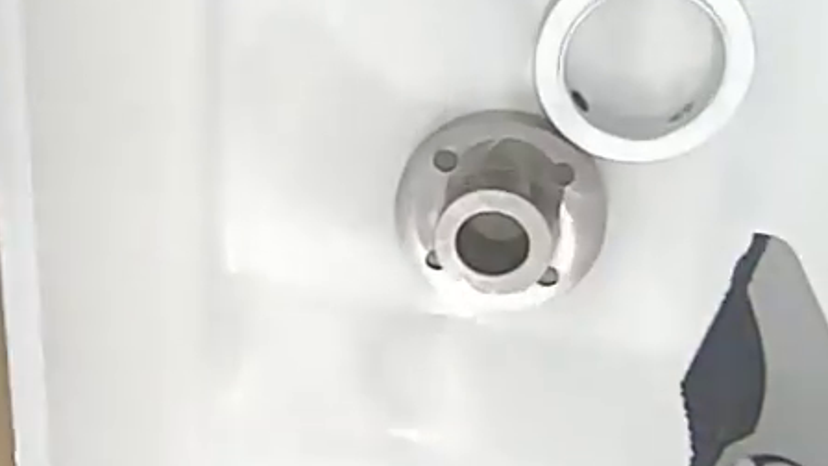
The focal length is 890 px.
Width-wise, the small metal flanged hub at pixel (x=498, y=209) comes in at 5.4 cm.
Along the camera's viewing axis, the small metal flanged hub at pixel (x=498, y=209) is 22.0 cm out.
